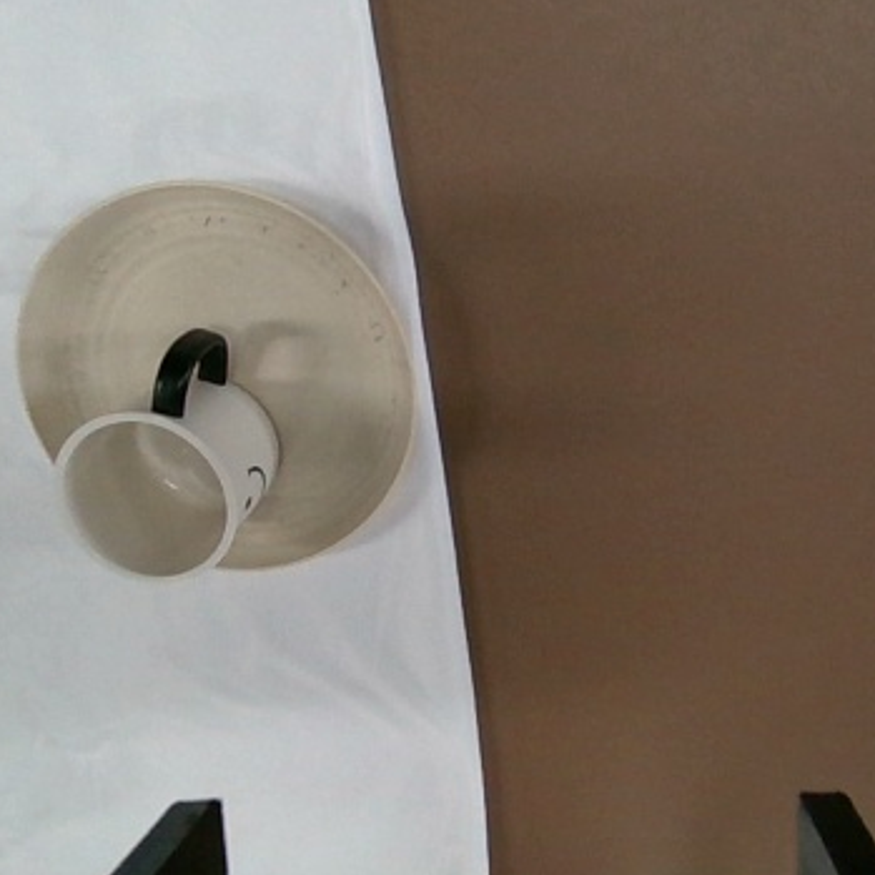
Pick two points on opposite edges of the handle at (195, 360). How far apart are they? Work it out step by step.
True size ≈ 4.9 cm
Opposite edges: (182, 414), (204, 329)
Apparent size = √((204 − 182)² + (414 − 329)²) = 88 px
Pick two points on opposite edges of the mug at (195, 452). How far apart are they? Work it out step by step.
True size ≈ 11.9 cm
Opposite edges: (90, 547), (254, 399)
Apparent size = √((254 − 90)² + (547 − 399)²) = 221 px
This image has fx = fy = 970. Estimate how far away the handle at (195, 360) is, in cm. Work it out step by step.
Depth = focal length × true size ÷ apparent size = 970 × 4.9 ÷ 88 = 54.0 cm
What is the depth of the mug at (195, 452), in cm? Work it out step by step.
Depth = focal length × true size ÷ apparent size = 970 × 11.9 ÷ 221 = 52.2 cm
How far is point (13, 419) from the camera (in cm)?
58.3
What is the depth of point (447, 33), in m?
0.495
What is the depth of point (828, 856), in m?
0.129
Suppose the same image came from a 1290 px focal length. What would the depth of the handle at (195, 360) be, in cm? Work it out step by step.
Depth = focal length × true size ÷ apparent size = 1290 × 4.9 ÷ 88 = 71.8 cm
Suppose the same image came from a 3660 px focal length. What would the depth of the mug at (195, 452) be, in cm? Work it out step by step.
Depth = focal length × true size ÷ apparent size = 3660 × 11.9 ÷ 221 = 197.1 cm
